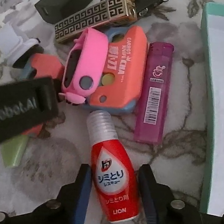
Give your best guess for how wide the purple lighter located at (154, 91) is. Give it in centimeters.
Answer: Just about 1.9 cm.
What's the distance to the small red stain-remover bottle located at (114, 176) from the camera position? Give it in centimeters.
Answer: Estimated at 10.8 cm.
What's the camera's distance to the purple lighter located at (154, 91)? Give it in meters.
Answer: Somewhere near 0.126 m.
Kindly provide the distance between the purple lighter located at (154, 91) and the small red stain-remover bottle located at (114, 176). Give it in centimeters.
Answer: The distance is about 6.3 cm.
